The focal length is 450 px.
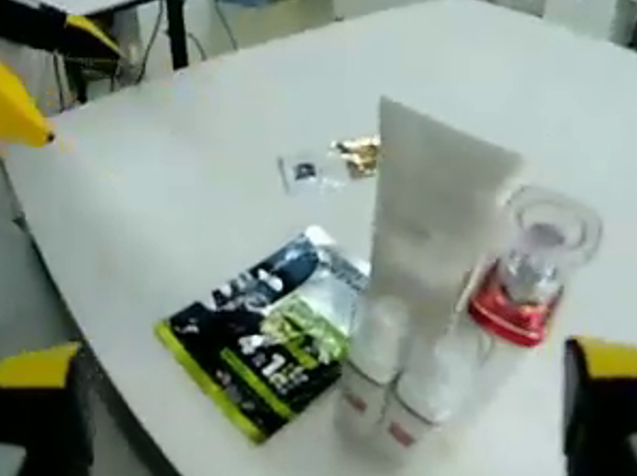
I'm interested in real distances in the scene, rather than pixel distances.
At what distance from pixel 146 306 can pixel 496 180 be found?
0.859ft

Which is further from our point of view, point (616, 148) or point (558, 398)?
point (616, 148)

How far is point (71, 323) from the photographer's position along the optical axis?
30.4cm

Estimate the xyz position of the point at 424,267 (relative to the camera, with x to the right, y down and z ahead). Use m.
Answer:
(0.043, 0.013, 0.181)

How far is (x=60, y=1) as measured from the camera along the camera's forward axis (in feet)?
1.768

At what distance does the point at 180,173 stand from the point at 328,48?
39.8 centimetres

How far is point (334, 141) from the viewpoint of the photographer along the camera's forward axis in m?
0.484

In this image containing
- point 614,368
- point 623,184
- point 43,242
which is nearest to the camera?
point 614,368

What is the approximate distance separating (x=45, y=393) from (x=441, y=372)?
134 millimetres

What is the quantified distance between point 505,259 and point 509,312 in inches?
0.84

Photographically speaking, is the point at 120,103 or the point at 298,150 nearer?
the point at 298,150

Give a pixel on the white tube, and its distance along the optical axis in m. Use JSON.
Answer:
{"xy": [426, 227], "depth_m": 0.172}

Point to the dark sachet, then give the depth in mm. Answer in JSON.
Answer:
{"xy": [259, 340], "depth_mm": 293}

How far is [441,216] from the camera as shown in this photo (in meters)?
0.166

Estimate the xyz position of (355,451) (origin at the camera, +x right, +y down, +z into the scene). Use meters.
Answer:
(0.021, 0.127, 0.241)

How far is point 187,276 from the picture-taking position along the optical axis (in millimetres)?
337

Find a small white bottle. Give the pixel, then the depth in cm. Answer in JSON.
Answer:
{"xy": [377, 391], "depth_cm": 19.5}

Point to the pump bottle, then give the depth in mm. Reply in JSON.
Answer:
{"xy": [514, 280], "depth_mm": 159}

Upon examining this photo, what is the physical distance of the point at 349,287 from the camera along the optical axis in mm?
332

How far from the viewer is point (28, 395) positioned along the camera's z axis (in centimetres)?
8.1

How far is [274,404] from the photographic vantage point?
260 millimetres
